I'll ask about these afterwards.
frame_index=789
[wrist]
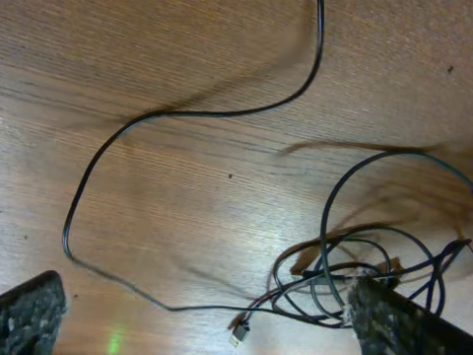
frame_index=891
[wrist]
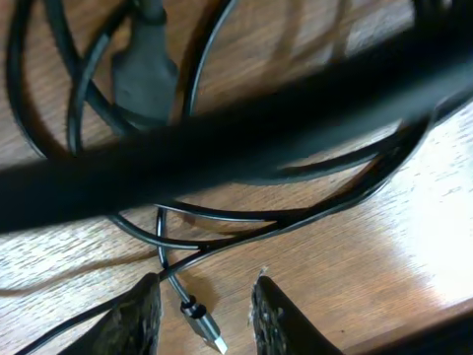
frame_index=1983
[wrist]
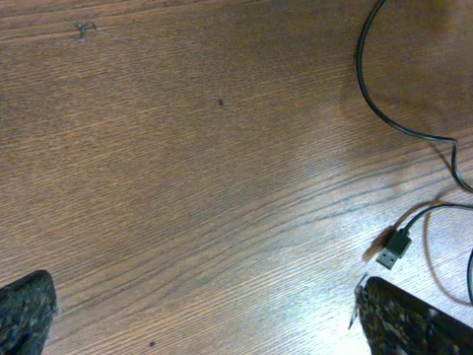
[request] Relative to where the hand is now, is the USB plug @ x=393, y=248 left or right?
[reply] right
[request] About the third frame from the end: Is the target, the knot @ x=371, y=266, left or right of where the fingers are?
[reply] right
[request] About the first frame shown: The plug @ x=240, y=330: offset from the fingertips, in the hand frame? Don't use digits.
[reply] right twenty-nine millimetres; down two hundred twenty-six millimetres; forward one hundred sixty-five millimetres
